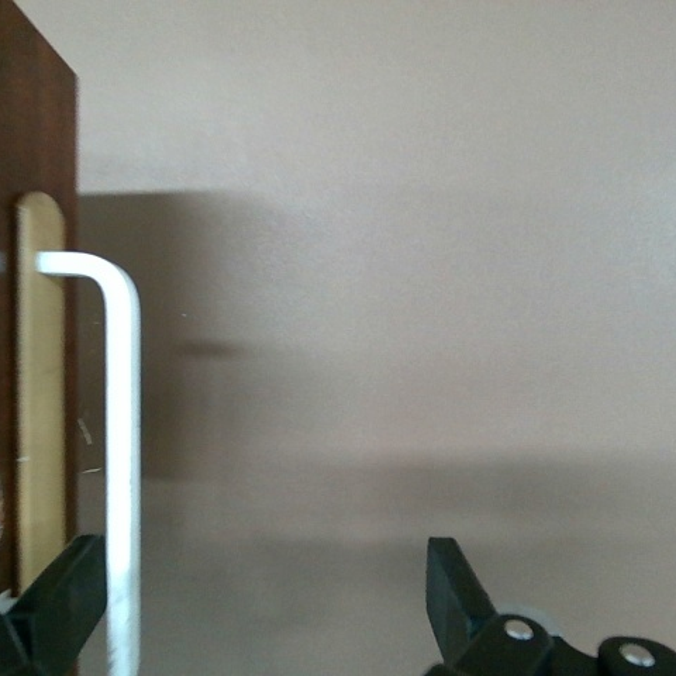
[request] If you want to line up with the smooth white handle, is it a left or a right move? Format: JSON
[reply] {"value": "left"}
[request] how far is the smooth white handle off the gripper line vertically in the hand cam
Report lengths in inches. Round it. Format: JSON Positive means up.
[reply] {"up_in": 3}
